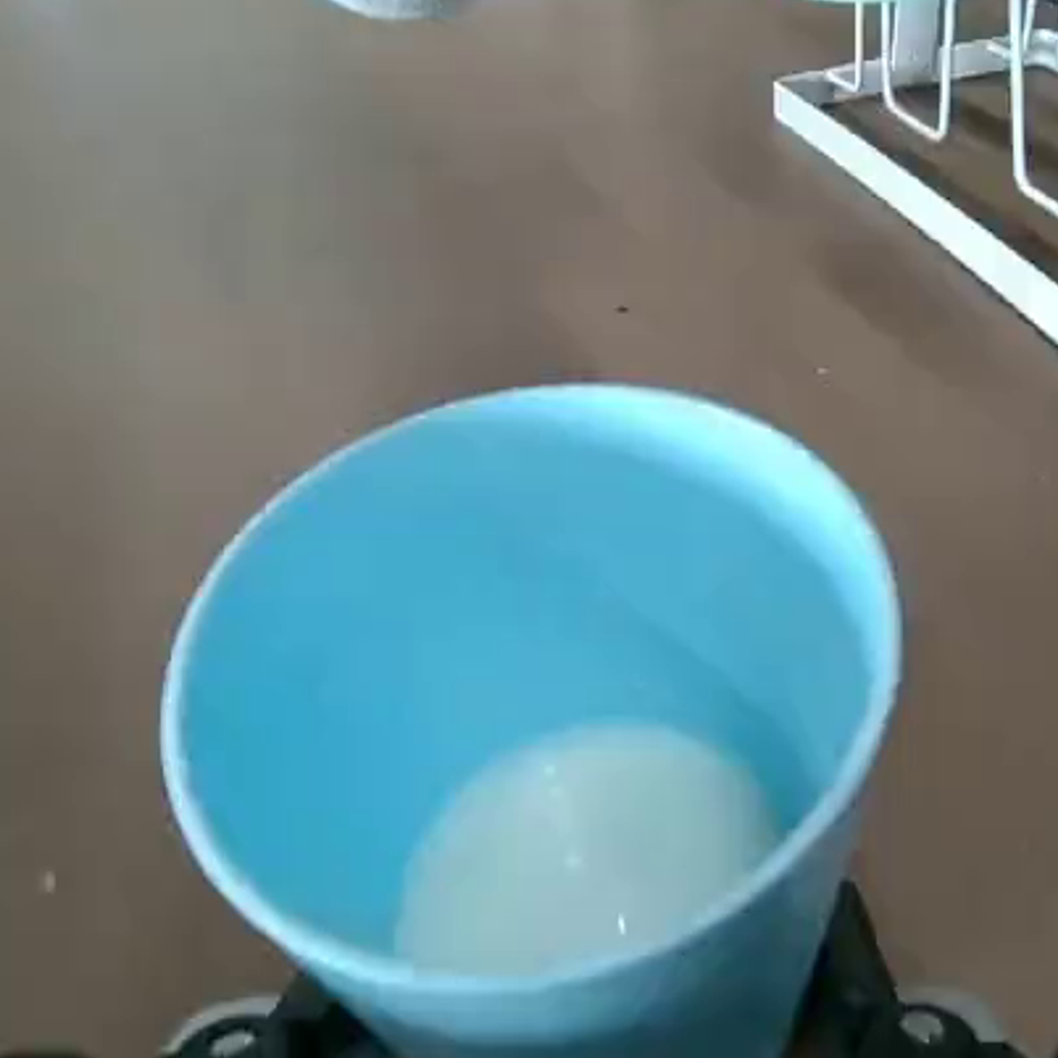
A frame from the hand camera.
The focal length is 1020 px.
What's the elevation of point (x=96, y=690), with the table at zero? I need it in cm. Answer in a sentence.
It's 0.0 cm up.

